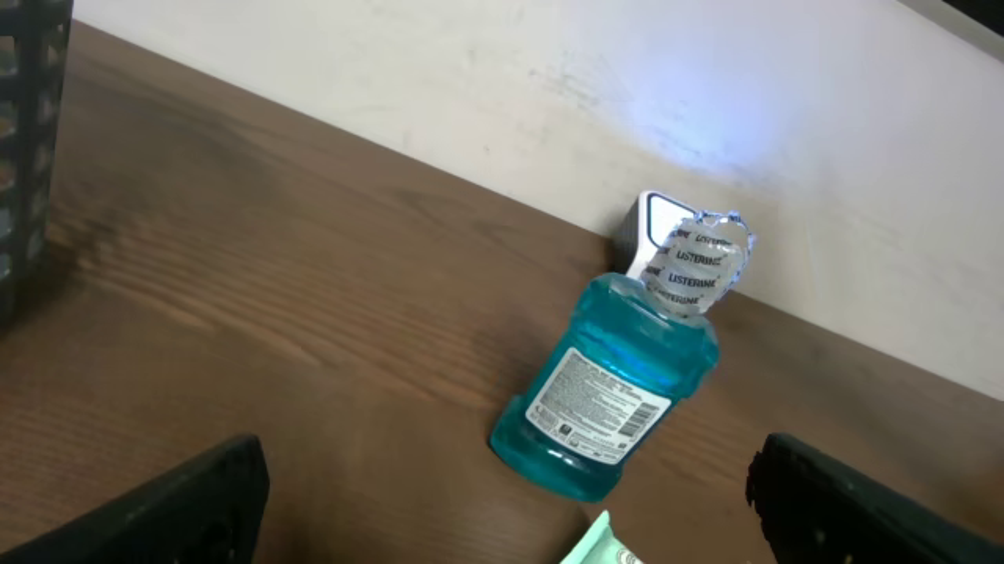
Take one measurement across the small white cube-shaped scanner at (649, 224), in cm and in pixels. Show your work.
Physical size ~ 9.6 cm
Endpoints: (614, 264), (672, 199)
Size in pixels = sqrt((672 - 614)**2 + (264 - 199)**2) = 87 px
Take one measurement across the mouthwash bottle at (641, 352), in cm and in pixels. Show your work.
Physical size ~ 7.2 cm
Endpoints: (577, 305), (694, 392)
Size in pixels = sqrt((694 - 577)**2 + (392 - 305)**2) = 146 px
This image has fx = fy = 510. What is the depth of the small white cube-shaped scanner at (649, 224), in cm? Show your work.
Distance = focal length * physical size / size in pixels = 510 * 9.6 / 87 = 56.3 cm
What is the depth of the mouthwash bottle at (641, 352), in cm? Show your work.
Distance = focal length * physical size / size in pixels = 510 * 7.2 / 146 = 25.2 cm
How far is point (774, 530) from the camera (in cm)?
8.9
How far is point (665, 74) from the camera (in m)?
0.547
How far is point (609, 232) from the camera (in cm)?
65.0
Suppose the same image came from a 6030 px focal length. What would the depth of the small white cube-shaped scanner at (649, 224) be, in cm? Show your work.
Distance = focal length * physical size / size in pixels = 6030 * 9.6 / 87 = 665.4 cm
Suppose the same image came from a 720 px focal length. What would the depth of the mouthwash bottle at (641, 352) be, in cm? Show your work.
Distance = focal length * physical size / size in pixels = 720 * 7.2 / 146 = 35.5 cm
